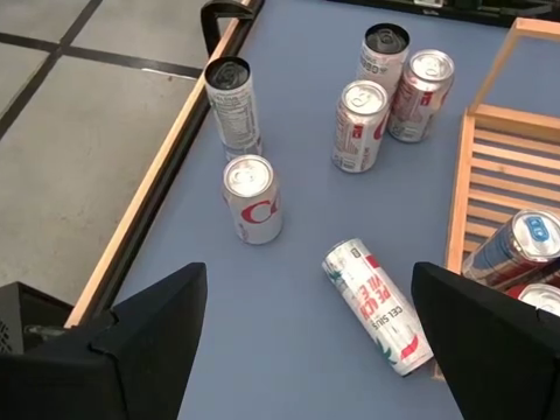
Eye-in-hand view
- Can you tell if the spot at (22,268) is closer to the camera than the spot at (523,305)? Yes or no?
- No.
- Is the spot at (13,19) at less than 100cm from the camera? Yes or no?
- No.
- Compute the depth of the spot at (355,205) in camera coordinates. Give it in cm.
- I'd say 53.6cm.
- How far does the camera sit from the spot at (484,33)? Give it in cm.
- Depth: 71.2cm.
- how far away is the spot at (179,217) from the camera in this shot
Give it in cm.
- Approximately 52.9cm.
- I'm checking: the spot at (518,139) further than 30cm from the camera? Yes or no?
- Yes.
